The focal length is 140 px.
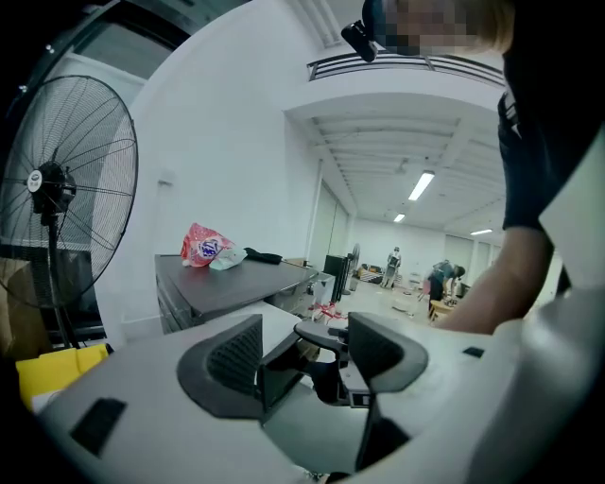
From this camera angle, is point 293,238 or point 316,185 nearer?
point 293,238

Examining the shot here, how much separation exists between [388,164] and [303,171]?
5.193 feet

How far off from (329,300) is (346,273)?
37.24 inches

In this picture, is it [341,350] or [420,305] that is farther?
[420,305]

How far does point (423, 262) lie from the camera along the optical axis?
3.955 m

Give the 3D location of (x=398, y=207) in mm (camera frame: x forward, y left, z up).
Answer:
(3859, -2888, 1076)

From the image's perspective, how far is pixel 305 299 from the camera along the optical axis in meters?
0.603

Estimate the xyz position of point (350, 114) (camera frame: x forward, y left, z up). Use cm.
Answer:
(138.5, -57.3, 160.3)

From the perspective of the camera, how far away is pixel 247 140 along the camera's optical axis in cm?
101.3

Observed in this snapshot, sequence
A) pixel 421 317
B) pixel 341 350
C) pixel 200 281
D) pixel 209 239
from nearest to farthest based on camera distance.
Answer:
pixel 341 350 → pixel 200 281 → pixel 209 239 → pixel 421 317

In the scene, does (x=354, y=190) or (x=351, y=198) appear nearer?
(x=354, y=190)

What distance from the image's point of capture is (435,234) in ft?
12.740

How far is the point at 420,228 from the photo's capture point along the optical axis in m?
4.115

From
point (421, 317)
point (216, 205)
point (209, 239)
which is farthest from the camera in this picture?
point (421, 317)

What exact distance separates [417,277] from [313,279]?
505.6 cm

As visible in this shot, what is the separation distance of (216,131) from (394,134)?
2.087 m

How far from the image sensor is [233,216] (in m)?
1.079

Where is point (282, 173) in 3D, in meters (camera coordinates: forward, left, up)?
(1.511, 0.253, 0.783)

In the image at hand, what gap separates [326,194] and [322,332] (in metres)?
3.097

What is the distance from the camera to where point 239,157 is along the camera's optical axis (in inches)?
39.51

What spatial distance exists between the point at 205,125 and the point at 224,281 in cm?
105.7

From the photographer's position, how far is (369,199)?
3.974 m

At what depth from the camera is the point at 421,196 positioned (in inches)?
107.45
